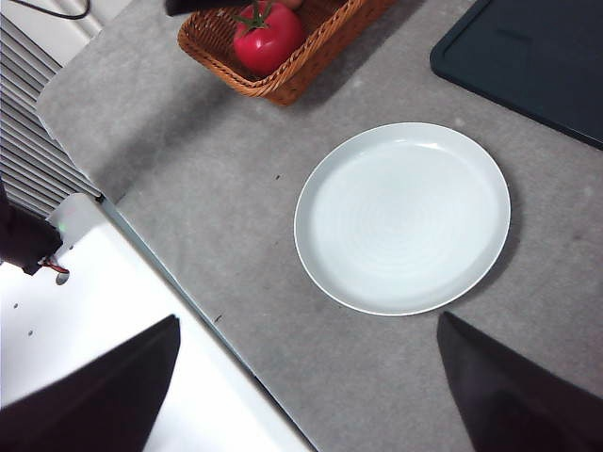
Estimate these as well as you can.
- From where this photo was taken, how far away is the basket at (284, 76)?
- Depth: 0.427 m.
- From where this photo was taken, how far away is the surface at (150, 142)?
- Depth: 0.552 m.
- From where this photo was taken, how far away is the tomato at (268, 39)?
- Depth: 0.449 m.
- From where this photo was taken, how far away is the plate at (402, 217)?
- Depth: 0.381 m.
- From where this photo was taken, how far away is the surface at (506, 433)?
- Depth: 0.088 m.
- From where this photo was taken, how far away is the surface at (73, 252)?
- Depth: 0.517 m.
